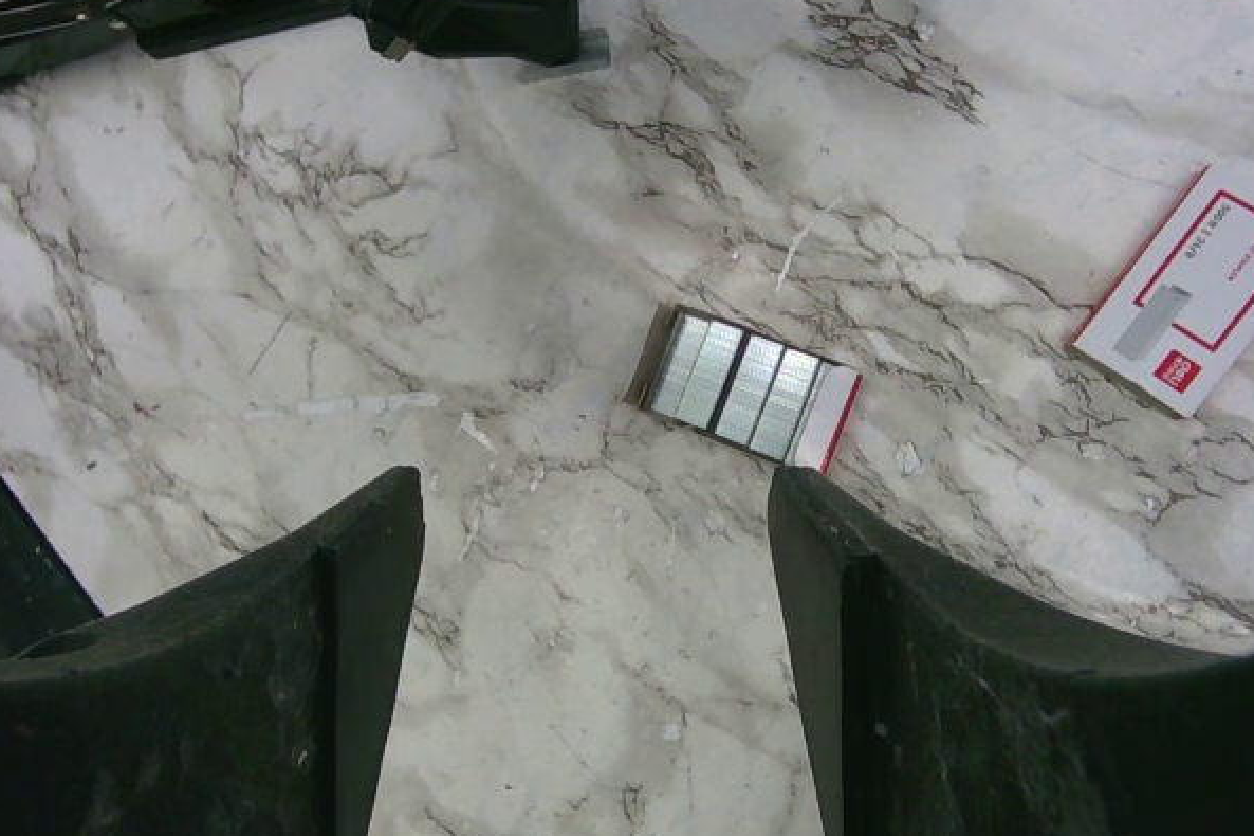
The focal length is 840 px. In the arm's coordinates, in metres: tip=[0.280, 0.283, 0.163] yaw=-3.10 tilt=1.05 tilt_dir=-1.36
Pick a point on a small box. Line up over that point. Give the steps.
Small box: at (1225, 259)
Going straight down, the gripper lands at: (721, 488)
Gap right in the picture ≈ 0.156 m
Gap up in the picture ≈ 0.066 m
Picture right, in the arm's axes = (cos(yaw), sin(yaw)) = (cos(-3.10), sin(-3.10)) = (-0.999, -0.042)
Picture up, in the arm's axes = (-sin(yaw), cos(yaw)) = (0.042, -0.999)
Move = gap right × picture right + gap up × picture up = 0.156 × (-0.999, -0.042) + 0.066 × (0.042, -0.999) = (-0.153, -0.072) m
New position = tip + move = (0.280, 0.283) + (-0.153, -0.072) = (0.127, 0.211) m
Distance to move = √((-0.153)² + (-0.072)²) = 0.169 m
Lined up already (within 0.02 m)? 0.169 ≥ 0.02, so no
